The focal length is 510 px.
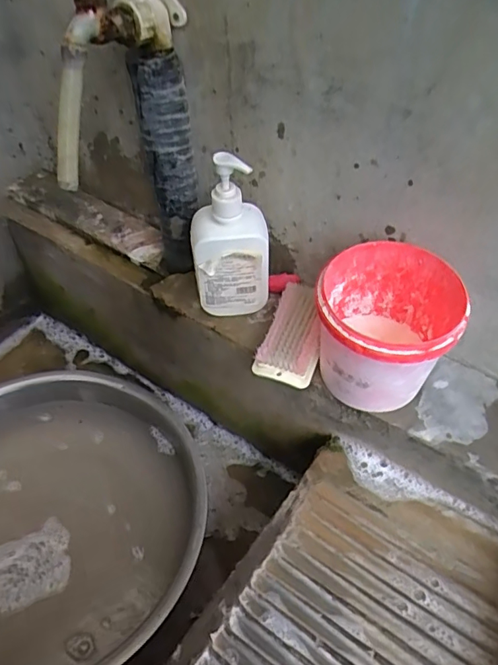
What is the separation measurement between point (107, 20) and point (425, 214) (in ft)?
1.107

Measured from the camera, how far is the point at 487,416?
20.31 inches

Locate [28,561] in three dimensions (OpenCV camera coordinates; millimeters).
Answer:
(-244, 254, 561)

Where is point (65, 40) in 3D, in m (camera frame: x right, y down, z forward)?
(-0.156, -0.249, 0.432)

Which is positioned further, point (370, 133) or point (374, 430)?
point (374, 430)

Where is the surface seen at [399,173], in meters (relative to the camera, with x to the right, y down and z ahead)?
(0.140, -0.147, 0.468)

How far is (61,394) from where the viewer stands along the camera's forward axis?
70.3 centimetres

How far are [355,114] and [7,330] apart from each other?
0.666 meters

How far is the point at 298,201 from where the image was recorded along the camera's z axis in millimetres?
548

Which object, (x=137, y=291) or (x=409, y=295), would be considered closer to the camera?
(x=409, y=295)

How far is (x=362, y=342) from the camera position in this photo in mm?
431

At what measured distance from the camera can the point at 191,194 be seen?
596 mm

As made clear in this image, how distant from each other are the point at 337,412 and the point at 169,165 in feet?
1.083

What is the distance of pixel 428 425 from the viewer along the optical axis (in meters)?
0.509

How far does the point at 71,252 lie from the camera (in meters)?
0.699

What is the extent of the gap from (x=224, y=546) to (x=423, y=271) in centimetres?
41.1

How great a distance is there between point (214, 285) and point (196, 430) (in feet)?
0.908

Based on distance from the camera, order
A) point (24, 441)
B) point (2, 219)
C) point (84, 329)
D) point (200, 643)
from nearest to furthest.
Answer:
point (200, 643)
point (24, 441)
point (2, 219)
point (84, 329)

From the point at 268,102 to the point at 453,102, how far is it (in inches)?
6.97

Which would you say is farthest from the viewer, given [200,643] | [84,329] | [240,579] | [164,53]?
[84,329]

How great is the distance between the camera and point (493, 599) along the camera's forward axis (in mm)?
462

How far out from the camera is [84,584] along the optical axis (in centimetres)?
54.8

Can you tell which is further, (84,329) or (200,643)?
(84,329)
